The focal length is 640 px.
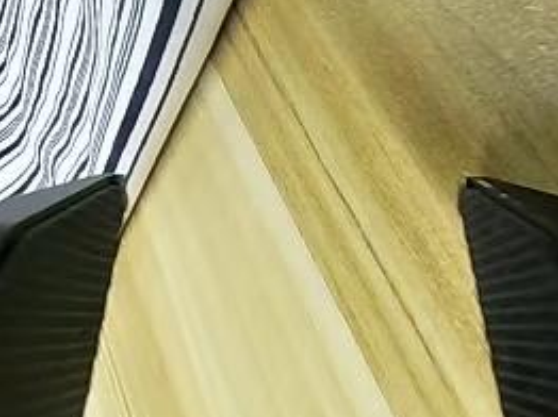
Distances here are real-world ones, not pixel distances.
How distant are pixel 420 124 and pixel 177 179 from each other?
0.09m

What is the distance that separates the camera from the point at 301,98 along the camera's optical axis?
13.7cm

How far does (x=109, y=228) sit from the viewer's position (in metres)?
0.10

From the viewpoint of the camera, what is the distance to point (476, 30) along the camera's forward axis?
3.96 inches

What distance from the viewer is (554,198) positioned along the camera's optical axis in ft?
0.29

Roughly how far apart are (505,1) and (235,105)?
7.6 centimetres

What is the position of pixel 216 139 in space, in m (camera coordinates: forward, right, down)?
(0.165, -0.016, -0.018)

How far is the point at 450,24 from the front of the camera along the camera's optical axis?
104 millimetres

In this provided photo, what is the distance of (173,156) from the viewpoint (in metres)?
0.18

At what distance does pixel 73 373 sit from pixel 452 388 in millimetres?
62

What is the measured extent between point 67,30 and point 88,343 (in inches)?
5.88

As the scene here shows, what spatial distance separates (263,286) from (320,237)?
1.02 inches

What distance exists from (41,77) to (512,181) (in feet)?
0.62

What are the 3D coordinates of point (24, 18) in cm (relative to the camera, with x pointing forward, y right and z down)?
(23.9, -9.4, -7.1)

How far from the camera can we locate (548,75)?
0.301 feet

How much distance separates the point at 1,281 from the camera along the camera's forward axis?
0.07m

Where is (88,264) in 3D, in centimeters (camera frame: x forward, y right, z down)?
(8.9, -2.6, 0.7)

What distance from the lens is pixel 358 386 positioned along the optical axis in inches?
5.15
